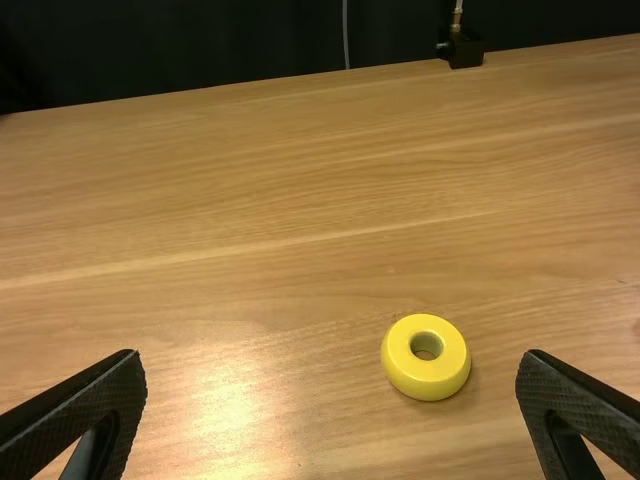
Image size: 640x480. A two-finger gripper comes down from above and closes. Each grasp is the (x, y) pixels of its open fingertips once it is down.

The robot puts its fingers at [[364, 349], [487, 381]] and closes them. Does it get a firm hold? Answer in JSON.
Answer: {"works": true}

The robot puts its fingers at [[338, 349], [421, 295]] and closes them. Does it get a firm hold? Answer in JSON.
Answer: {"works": false, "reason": "misses"}

